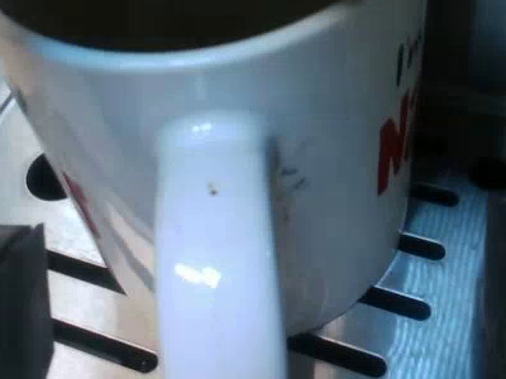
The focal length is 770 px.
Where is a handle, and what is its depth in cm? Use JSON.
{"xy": [222, 327], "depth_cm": 9.3}
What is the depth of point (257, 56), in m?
0.105
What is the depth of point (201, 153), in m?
0.108
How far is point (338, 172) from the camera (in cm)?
13.3
